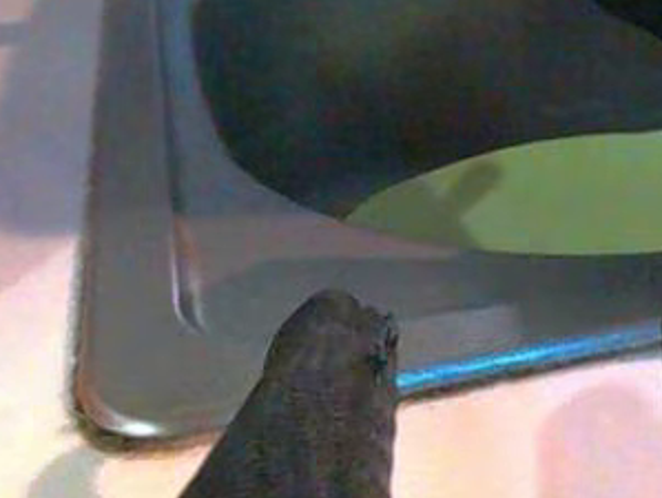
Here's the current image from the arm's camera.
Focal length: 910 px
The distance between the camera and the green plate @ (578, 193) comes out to 44 centimetres.
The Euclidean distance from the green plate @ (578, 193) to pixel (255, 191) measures 24 centimetres.
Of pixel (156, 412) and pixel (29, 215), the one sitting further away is pixel (29, 215).
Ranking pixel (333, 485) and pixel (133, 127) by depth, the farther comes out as pixel (133, 127).
